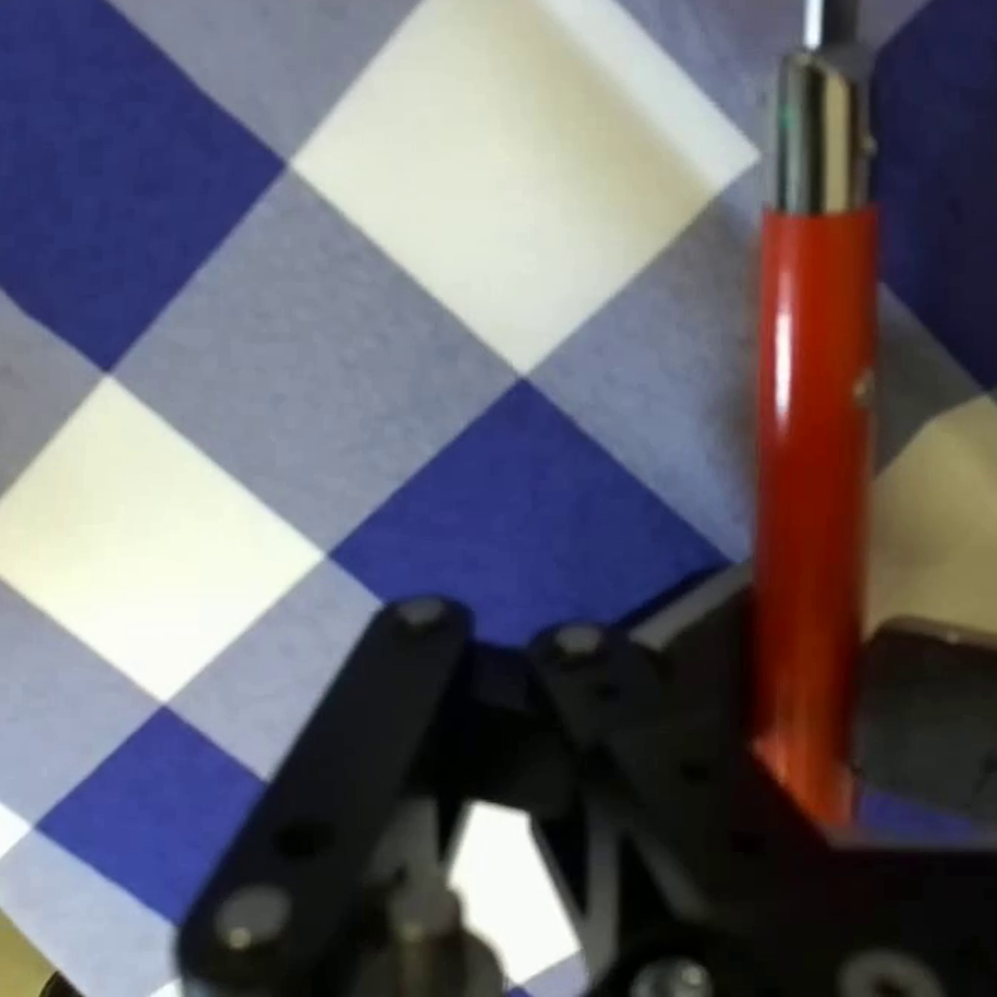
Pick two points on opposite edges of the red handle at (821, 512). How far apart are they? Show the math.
Physical size ≈ 1.2 cm
Opposite edges: (758, 511), (864, 514)
Apparent size = √((864 − 758)² + (514 − 511)²) = 106 px
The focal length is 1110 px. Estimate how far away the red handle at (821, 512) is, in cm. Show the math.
Depth = focal length × physical size ÷ apparent size = 1110 × 1.2 ÷ 106 = 12.6 cm
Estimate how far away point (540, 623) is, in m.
0.173
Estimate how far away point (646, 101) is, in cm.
13.6
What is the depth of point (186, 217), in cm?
15.1
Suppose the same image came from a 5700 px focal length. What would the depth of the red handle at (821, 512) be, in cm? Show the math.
Depth = focal length × physical size ÷ apparent size = 5700 × 1.2 ÷ 106 = 64.5 cm
